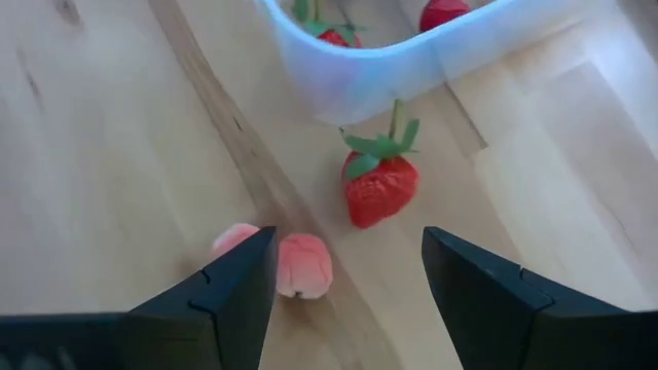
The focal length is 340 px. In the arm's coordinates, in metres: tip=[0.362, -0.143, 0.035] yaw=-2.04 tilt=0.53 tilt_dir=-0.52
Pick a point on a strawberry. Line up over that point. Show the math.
Strawberry: at (377, 185)
Where the gripper would land: (349, 242)
Error right in the picture ≈ 0.009 m
Error up in the picture ≈ 0.022 m
Picture right, in the arm's axes = (cos(yaw), sin(yaw)) = (cos(-2.04), sin(-2.04)) = (-0.452, -0.892)
Picture up, in the arm's axes = (-sin(yaw), cos(yaw)) = (0.892, -0.452)
Move = error right × picture right + error up × picture up = 0.009 × (-0.452, -0.892) + 0.022 × (0.892, -0.452) = (0.016, -0.018) m
Goal = tip + move = (0.362, -0.143) + (0.016, -0.018) = (0.378, -0.161) m
Distance to move = √(0.016² + (-0.018)²) = 0.024 m
Lined up to begin with (within 0.02 m)? 0.024 ≥ 0.02, so no
